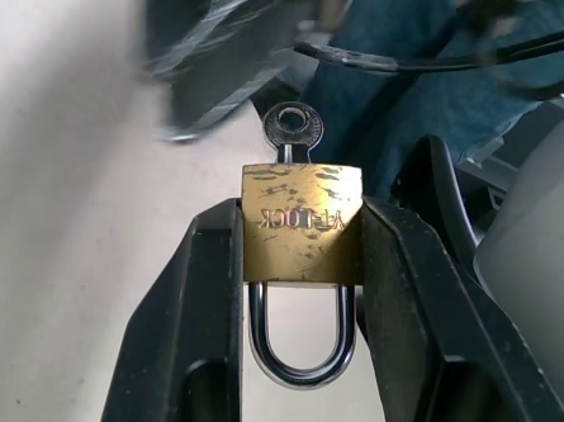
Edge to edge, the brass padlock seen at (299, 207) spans 0.021 meters.
